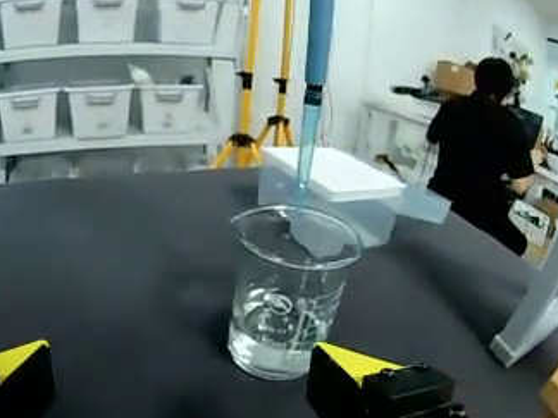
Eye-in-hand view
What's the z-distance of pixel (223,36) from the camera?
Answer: About 1.7 metres from the camera.
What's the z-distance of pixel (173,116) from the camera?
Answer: About 1.6 metres from the camera.
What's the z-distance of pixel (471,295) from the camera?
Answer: About 0.3 metres from the camera.
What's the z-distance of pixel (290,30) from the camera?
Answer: About 1.7 metres from the camera.
